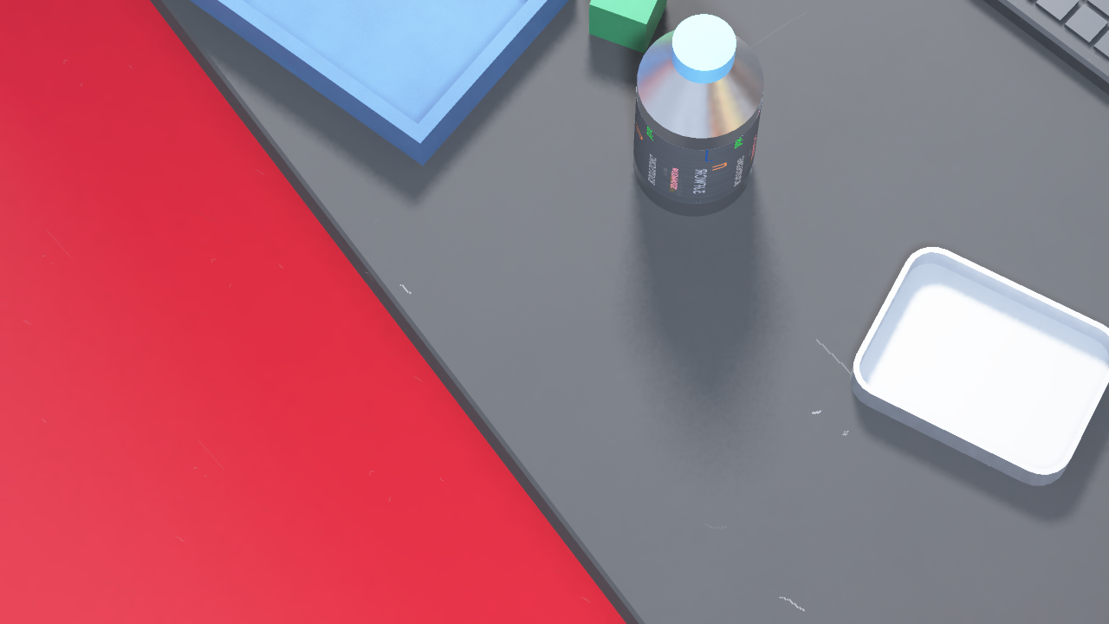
Please tell me whether the bottle near (697, 117) or point (411, 525) is farther from the camera. Reply in plain English.
Answer:
Point (411, 525) is farther.
Please tell me whether point (224, 498) or the tray near (983, 366) is farther from the camera. Reply in plain English.
Answer:
Point (224, 498) is farther.
Please tell me whether point (193, 68) or point (871, 318) is farther from the camera. Reply in plain English.
Answer:
Point (193, 68) is farther.
What is the distance between the camera and point (289, 21)? Give it in centimeters. Reply in plain English.
Answer:
I'd estimate 141 centimeters.
the depth at point (442, 161)? Give it in centimeters. Reply in plain English.
Answer:
I'd say 139 centimeters.
